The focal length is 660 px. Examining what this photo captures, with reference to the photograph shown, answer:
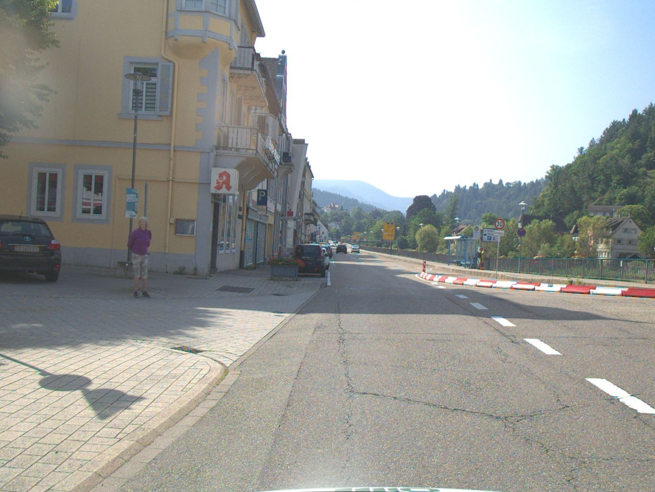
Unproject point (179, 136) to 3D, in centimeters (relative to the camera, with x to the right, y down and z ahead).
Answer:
(-496, -349, 2233)

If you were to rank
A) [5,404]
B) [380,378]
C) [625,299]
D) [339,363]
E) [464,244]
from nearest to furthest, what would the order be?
[5,404] < [380,378] < [339,363] < [625,299] < [464,244]

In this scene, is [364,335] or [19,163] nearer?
[364,335]

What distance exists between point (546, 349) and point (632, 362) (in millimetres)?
1237

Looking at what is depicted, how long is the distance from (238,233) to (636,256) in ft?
54.8

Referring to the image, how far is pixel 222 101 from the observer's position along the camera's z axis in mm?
23481

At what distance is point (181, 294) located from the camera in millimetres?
16329

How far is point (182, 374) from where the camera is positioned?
7358 millimetres

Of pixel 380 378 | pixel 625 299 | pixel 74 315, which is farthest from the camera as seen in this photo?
pixel 625 299

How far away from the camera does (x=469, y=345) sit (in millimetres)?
9703

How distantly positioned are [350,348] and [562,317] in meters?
5.78

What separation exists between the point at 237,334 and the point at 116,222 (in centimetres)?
1328

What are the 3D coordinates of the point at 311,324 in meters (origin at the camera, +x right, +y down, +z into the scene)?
(-0.28, 1.35, 11.96)

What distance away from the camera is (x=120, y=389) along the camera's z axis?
6.56 m

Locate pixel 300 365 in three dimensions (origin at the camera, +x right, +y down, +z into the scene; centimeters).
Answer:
(-33, 138, 809)

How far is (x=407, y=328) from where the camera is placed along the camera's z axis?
11.4 meters

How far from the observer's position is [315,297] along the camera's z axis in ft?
57.3

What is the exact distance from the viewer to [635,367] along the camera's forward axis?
26.6ft

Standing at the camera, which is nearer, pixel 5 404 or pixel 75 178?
pixel 5 404

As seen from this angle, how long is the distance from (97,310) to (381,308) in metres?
5.90

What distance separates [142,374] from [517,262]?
3796 centimetres

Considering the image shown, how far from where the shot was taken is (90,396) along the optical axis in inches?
245

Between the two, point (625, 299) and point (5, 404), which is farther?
point (625, 299)
